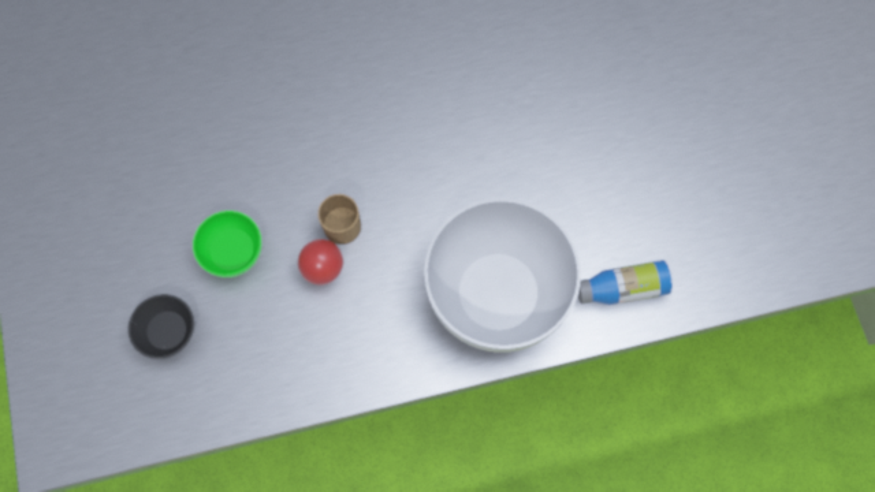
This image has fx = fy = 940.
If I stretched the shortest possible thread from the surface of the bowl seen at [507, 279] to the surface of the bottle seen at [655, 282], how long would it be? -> 1.8 centimetres
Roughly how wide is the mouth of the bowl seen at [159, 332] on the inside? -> 7.5 centimetres
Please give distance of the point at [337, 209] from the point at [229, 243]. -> 14.3 centimetres
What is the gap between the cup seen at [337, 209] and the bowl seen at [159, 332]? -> 18.7 centimetres
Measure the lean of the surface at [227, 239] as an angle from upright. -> 90°
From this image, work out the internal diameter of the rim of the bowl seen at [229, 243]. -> 8.0 centimetres
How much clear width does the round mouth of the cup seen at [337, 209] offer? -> 4.7 centimetres
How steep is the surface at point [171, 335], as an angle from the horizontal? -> 0°
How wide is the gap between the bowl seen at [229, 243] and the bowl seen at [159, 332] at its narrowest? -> 4.5 centimetres
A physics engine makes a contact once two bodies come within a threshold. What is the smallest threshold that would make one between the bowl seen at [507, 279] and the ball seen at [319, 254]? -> 11.1 centimetres
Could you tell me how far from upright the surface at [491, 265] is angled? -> 90°
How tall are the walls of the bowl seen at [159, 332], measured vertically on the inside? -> 2.2 centimetres
